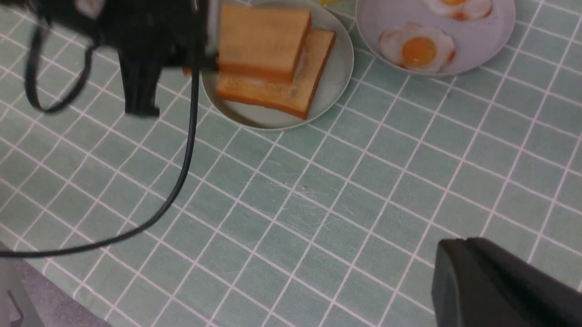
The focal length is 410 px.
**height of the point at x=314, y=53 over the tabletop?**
1.1 inches

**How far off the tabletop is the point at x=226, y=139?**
0.0 inches

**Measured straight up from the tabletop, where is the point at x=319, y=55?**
1.0 inches

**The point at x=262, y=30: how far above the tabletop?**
2.3 inches

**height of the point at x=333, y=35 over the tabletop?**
0.9 inches

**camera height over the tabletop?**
16.9 inches

